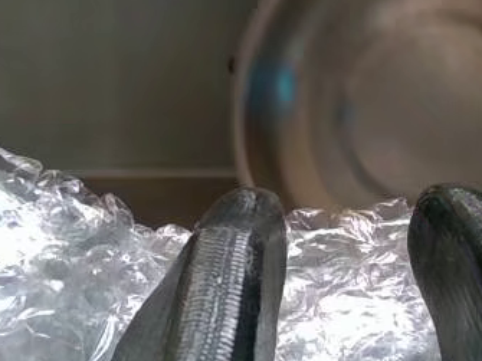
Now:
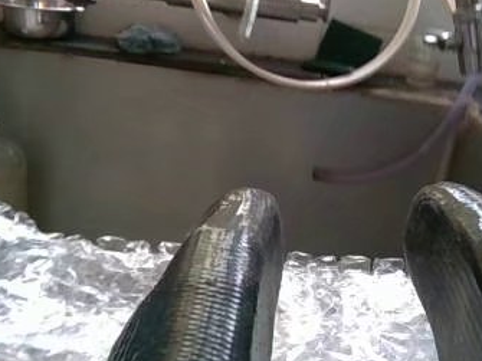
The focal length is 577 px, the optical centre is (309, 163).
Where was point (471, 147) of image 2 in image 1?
hidden
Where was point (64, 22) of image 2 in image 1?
out of view
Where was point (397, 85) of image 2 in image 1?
out of view
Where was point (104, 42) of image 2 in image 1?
out of view
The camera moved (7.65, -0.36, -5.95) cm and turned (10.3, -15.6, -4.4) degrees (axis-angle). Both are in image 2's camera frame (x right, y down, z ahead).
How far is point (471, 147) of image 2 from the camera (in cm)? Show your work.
Match in image 1: hidden, so can't triangulate
Estimated depth ~ 56.4 cm
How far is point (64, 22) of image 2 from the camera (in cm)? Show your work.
Match in image 1: out of view, so can't triangulate
Estimated depth ~ 57.9 cm
